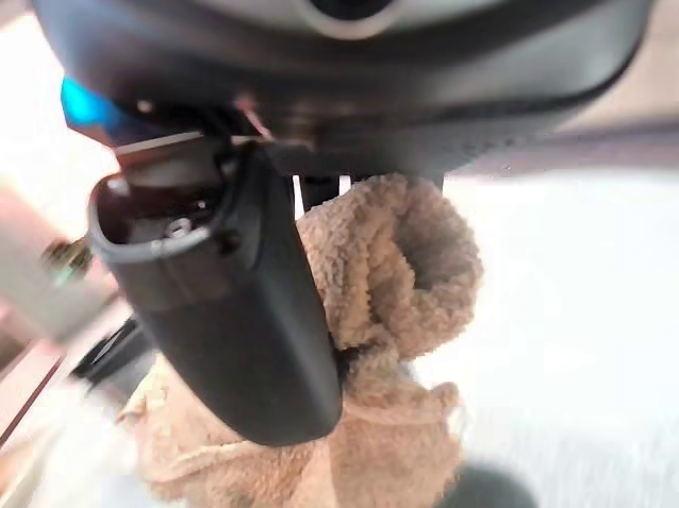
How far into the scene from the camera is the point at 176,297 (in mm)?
61

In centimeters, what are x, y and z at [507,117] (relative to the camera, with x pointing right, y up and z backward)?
(3.0, 2.4, -5.9)

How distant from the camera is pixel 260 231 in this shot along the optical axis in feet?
0.20

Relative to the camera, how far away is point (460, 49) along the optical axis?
0.05 meters

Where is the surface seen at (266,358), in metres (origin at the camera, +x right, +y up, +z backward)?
(-0.018, -0.025, -0.076)

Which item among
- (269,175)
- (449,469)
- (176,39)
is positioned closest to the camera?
(176,39)

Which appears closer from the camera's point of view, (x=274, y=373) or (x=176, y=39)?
(x=176, y=39)

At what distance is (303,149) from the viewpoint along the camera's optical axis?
74 mm

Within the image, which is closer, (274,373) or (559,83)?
(559,83)

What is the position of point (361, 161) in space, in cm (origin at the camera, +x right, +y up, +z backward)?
(0.5, 2.3, -8.0)

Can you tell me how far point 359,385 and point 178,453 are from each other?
0.10 metres

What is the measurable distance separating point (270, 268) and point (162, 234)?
20mm

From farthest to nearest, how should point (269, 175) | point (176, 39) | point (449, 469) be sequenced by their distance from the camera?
point (449, 469) > point (269, 175) > point (176, 39)

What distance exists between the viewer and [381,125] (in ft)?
0.20

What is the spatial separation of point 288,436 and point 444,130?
0.09 meters

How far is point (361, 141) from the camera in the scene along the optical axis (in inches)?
2.60

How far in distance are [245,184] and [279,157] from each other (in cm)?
2.0

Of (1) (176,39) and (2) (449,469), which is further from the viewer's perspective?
(2) (449,469)

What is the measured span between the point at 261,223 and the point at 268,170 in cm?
1.2

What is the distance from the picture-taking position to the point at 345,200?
0.312 ft

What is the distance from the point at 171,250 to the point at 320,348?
0.05 meters

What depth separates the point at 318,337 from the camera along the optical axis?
8.4 centimetres

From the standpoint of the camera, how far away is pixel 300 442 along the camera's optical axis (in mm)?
95
